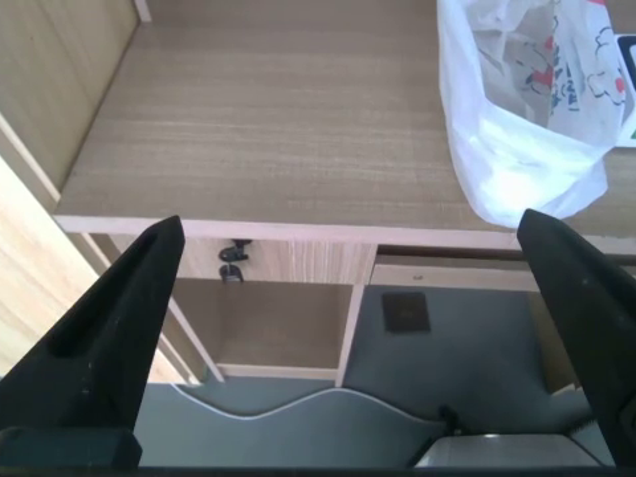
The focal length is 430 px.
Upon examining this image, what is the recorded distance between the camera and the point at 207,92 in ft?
1.573

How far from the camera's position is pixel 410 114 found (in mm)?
472

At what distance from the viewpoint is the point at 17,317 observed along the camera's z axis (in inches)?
23.76

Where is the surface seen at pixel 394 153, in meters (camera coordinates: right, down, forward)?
(0.075, -0.085, 0.440)

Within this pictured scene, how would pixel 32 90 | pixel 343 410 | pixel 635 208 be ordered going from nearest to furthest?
1. pixel 32 90
2. pixel 635 208
3. pixel 343 410

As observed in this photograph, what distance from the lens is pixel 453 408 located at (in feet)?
3.097

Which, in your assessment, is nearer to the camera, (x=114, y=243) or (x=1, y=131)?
(x=1, y=131)

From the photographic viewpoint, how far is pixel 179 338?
748 millimetres

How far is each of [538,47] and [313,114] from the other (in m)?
0.291

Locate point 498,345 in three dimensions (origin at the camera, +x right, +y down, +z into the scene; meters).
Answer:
(0.424, 0.252, 1.033)

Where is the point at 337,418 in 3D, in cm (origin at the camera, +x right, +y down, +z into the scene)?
(3.9, 38.4, 92.3)

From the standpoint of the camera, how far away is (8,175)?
35.2 cm

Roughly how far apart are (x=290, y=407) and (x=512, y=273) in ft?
2.005

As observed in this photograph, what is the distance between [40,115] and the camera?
367 mm

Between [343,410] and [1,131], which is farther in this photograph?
[343,410]

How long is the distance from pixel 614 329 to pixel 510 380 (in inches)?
39.98

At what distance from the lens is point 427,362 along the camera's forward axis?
100.0cm

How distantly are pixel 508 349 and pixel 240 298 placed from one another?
633 millimetres

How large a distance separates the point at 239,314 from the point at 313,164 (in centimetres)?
56.1

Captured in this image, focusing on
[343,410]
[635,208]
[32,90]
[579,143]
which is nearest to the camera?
[579,143]

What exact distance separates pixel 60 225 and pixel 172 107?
0.545ft

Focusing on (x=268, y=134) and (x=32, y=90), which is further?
(x=268, y=134)

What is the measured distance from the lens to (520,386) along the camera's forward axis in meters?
0.979
